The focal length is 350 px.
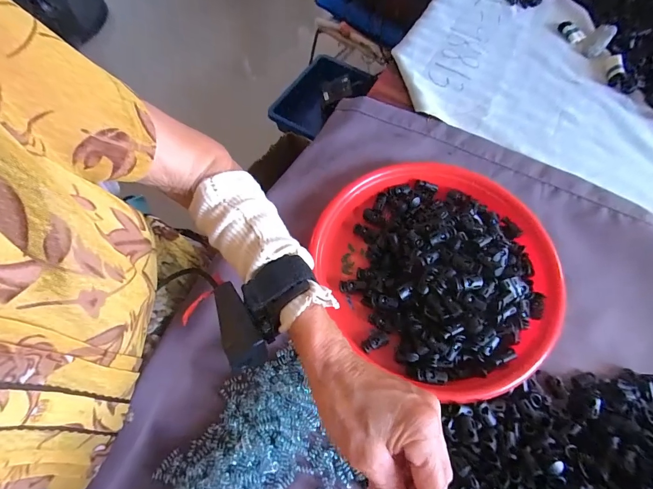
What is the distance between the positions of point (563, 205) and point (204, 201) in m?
0.42

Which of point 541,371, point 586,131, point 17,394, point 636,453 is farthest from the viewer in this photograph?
point 586,131

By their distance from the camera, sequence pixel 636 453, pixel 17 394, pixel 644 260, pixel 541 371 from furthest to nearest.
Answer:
1. pixel 644 260
2. pixel 541 371
3. pixel 636 453
4. pixel 17 394

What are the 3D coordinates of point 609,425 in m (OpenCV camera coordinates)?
(0.248, 0.159, 0.303)

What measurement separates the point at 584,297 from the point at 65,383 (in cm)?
47.9

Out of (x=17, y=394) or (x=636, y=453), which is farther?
(x=636, y=453)

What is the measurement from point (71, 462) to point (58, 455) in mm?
14

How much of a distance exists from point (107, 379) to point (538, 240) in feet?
1.38

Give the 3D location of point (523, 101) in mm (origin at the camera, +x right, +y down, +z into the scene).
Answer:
(279, -202, 489)

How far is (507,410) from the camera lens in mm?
311

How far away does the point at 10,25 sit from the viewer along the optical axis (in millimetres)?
164

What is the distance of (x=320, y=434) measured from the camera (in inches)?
12.61

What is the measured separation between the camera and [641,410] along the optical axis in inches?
12.13

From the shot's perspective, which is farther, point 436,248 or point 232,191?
point 436,248

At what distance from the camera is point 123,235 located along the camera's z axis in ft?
0.85

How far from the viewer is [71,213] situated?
0.19 meters

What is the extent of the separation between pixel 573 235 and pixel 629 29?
0.36m

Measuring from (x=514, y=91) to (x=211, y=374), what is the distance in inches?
21.20

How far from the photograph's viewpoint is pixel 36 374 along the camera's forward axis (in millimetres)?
205

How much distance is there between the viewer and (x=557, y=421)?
31.0 centimetres

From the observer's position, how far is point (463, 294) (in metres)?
0.33

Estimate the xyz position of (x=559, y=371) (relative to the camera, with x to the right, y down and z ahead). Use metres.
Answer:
(0.230, 0.125, 0.341)

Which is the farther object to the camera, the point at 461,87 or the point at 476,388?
the point at 461,87
